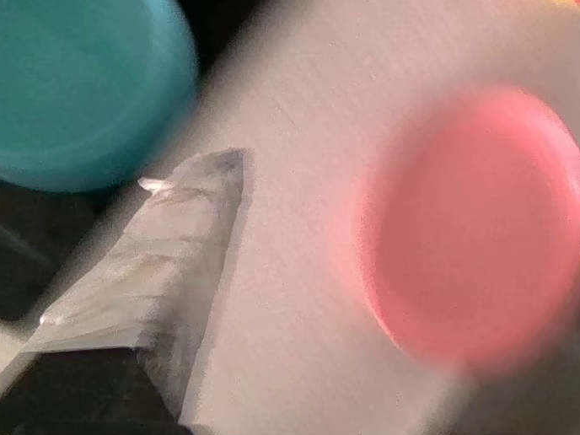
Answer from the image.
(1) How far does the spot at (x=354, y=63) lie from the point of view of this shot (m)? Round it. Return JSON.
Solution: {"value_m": 0.35}
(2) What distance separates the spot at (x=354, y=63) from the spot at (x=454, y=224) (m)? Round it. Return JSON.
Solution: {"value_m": 0.14}
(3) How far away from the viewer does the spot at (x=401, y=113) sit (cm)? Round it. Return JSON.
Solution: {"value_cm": 37}
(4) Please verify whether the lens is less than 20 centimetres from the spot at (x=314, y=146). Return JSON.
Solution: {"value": false}
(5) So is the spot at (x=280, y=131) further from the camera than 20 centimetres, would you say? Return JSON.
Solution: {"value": true}
